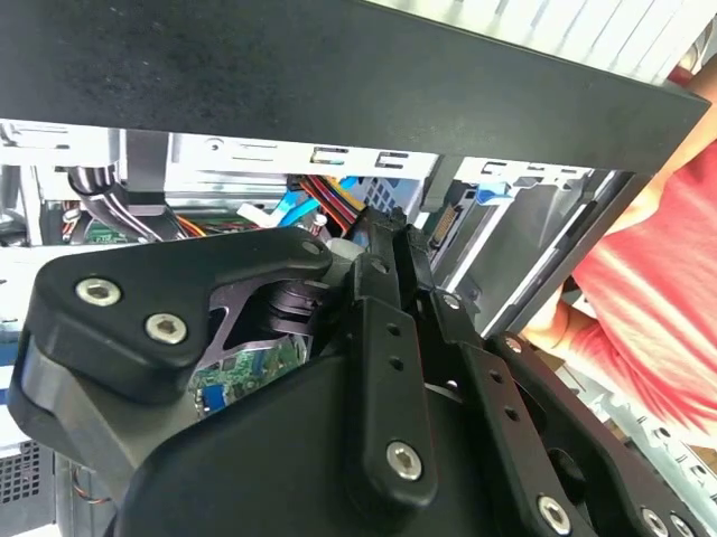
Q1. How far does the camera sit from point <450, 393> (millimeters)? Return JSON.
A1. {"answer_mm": 98}

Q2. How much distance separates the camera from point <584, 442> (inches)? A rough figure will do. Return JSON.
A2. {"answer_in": 4}

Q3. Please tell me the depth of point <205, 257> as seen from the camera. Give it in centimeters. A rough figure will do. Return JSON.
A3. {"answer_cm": 9}

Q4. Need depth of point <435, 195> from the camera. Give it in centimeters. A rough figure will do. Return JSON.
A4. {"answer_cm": 16}

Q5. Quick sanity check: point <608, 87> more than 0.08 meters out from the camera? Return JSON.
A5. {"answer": true}

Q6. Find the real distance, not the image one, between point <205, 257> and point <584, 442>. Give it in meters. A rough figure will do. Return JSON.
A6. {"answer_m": 0.09}

